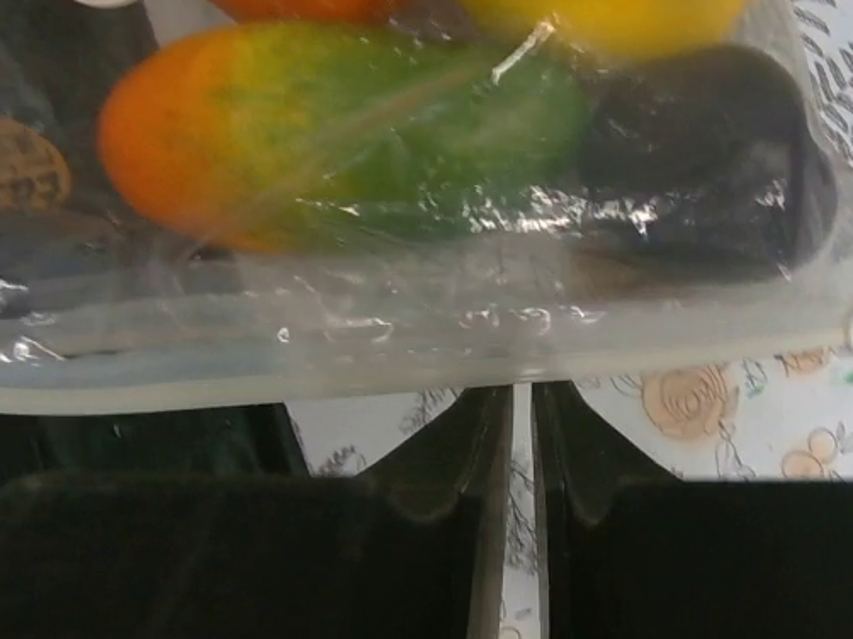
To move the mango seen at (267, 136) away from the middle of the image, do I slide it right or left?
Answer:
Left.
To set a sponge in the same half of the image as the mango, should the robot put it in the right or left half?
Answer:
Left.
